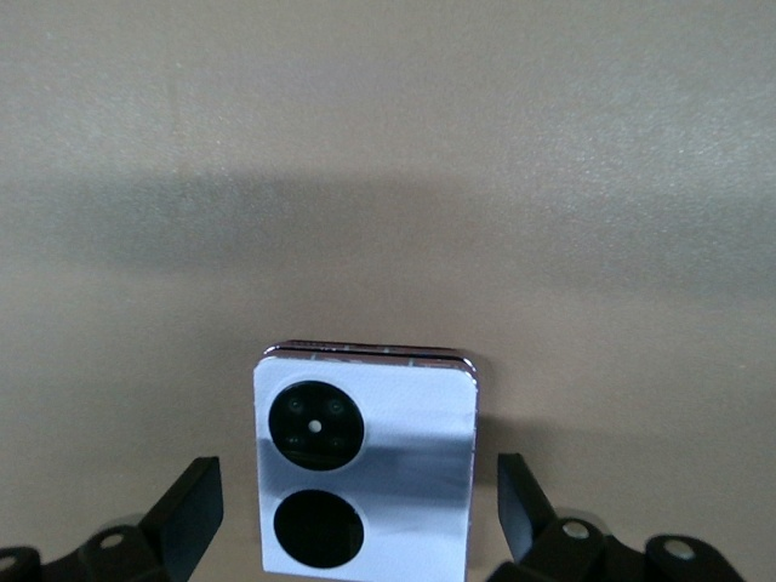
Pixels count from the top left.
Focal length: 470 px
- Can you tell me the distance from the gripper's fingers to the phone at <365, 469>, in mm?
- Roughly 13 millimetres
